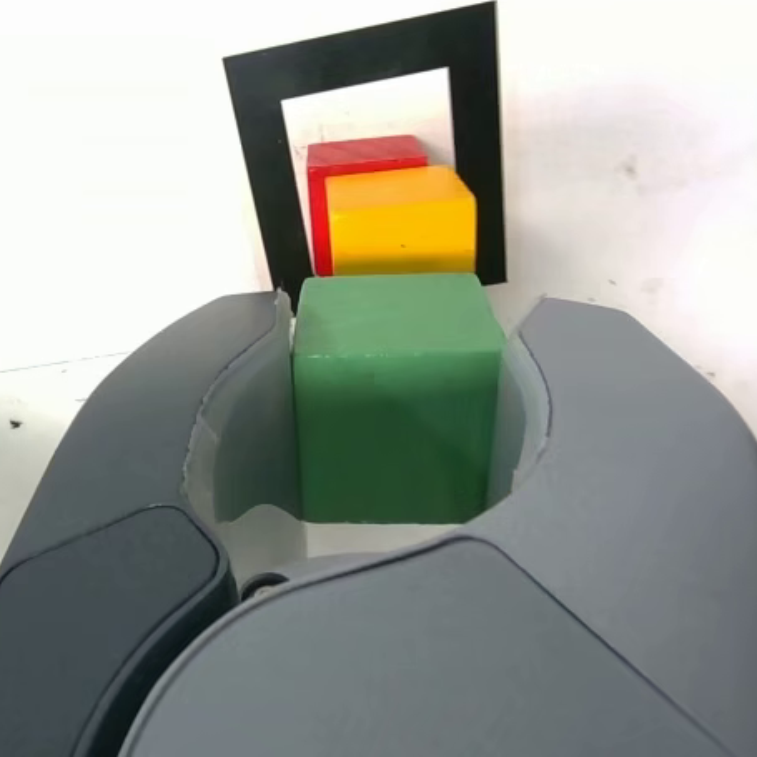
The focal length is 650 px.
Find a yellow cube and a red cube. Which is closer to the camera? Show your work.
Yellow cube: pixel (400, 220), depth ≈ 17.2 cm
Red cube: pixel (330, 158), depth ≈ 22.3 cm
Depths: 17.2 < 22.3
Closer: yellow cube
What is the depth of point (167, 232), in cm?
26.6
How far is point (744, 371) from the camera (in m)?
0.29
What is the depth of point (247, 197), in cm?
25.8
